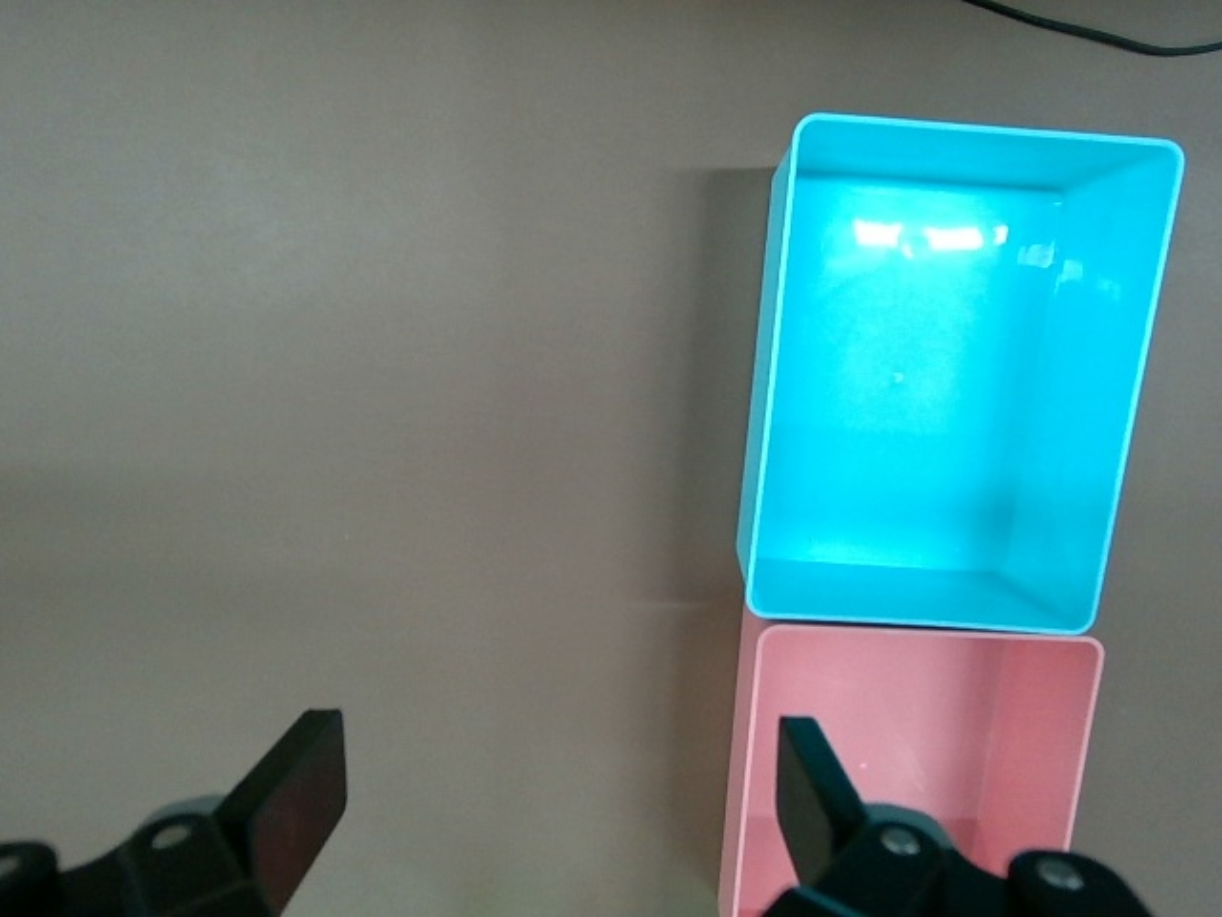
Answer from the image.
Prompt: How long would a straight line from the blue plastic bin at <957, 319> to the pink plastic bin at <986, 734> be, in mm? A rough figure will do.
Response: 347 millimetres.

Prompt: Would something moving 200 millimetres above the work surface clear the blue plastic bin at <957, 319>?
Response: Yes.

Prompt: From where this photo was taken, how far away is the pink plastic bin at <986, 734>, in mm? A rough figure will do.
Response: 619 millimetres.

